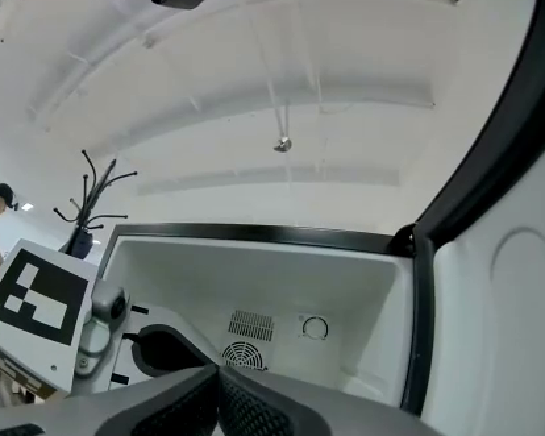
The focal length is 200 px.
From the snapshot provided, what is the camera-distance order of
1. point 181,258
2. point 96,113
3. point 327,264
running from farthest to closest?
1. point 96,113
2. point 181,258
3. point 327,264

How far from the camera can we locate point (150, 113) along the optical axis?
9.179ft

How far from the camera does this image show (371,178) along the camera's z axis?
11.568 feet

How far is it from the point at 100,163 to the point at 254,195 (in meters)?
3.597

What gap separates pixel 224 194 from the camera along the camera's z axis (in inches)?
171.00

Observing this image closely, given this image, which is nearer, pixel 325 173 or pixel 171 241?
pixel 171 241

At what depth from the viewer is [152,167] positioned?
12.393 feet

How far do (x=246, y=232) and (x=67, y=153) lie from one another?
525.6cm

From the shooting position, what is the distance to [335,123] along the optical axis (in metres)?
2.834

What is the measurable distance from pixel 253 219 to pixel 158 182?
242.2cm

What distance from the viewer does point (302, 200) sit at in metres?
4.192

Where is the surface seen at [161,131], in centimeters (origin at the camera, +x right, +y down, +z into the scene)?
(-181.7, -160.6, 307.7)

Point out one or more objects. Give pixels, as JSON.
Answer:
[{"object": "round dial", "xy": [316, 328]}]

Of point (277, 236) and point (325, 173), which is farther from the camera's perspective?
point (325, 173)

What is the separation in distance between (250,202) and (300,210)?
3.560 ft

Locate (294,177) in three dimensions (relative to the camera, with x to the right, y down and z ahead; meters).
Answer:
(0.399, -0.739, 3.763)

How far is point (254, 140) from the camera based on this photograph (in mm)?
3238

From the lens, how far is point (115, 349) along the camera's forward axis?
9.5 cm
